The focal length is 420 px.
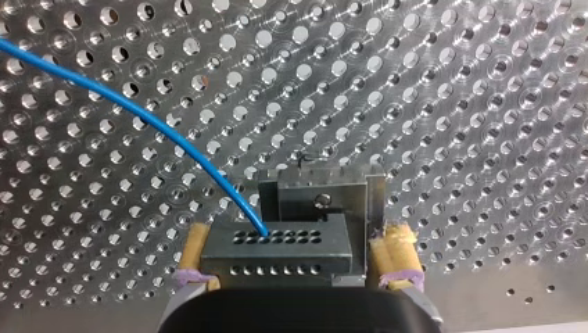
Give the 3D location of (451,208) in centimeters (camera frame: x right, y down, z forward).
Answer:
(10.2, 2.0, 27.5)

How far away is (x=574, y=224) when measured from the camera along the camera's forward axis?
0.281 meters

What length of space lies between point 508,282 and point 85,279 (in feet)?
0.998

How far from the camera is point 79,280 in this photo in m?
0.301

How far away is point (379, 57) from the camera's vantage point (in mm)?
231

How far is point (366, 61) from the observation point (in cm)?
23.2

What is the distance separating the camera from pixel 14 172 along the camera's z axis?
262 millimetres

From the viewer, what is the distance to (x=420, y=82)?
9.34 inches

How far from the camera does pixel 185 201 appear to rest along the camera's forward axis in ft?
0.889

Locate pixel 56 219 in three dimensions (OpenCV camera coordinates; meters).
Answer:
(-0.159, 0.028, 0.278)

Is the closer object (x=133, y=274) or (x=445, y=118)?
(x=445, y=118)

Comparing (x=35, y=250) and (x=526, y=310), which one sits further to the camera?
(x=526, y=310)

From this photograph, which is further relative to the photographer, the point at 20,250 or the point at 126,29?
the point at 20,250

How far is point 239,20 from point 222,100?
45mm

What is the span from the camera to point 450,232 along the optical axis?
283 mm

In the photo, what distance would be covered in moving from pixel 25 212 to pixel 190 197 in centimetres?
11.0

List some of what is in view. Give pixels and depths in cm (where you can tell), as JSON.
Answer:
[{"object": "dark connector block", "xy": [278, 253], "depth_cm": 11.0}, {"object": "metal holder bracket", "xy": [319, 188], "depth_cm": 12.3}, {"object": "blue cable", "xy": [143, 113]}]

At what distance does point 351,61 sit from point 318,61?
18 mm
